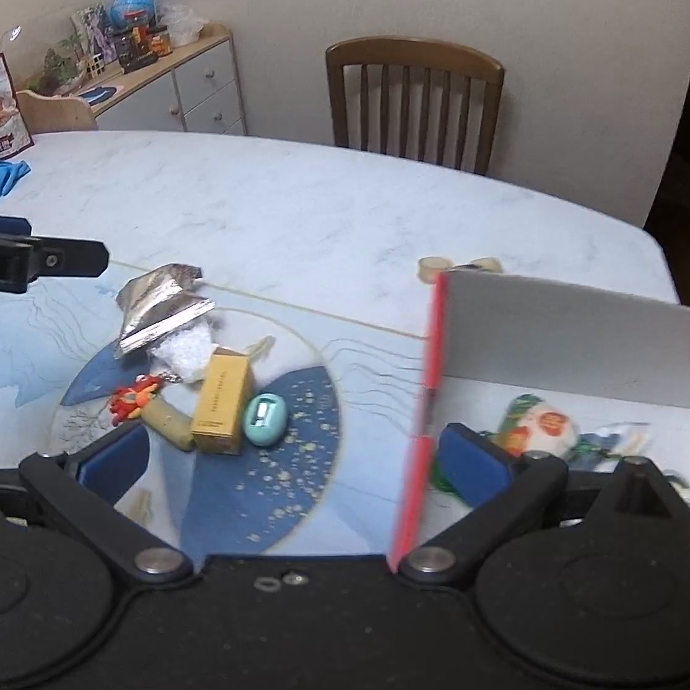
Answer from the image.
- Can you tell whether the yellow box at (225,393) is broader than 3 inches? (Y/N)
- N
- Tell me how long the yellow box at (225,393) is, end to end. Use inches. A rough figure will do. Answer in a sentence.
- End to end, the yellow box at (225,393) spans about 3 inches.
- What distance separates the yellow box at (225,393) from the red-and-white cardboard box at (604,357) (inches)? A rough figure will do. Answer in a sentence.
- The distance from the yellow box at (225,393) to the red-and-white cardboard box at (604,357) is 11 inches.
